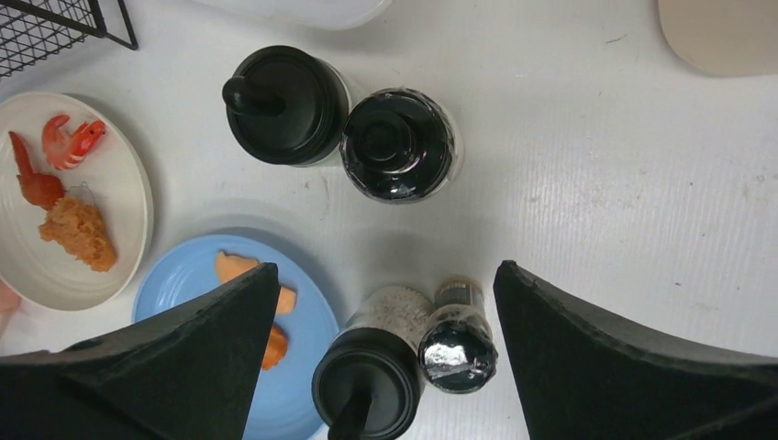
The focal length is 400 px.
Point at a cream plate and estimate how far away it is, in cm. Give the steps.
Pixel: (41, 272)
Edge pixels: (76, 100), (76, 310)
Apparent size = 310 - 100 = 210 px
Actual size ~ 19.1 cm
Distance = focal length * actual size / apparent size = 400 * 19.1 / 210 = 36.4 cm
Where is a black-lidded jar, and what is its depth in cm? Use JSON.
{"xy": [401, 146], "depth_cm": 16.4}
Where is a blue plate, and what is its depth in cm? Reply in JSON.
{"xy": [284, 419], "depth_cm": 35.0}
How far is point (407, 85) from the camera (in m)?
0.30
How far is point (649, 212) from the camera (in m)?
0.28
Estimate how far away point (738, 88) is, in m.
0.26
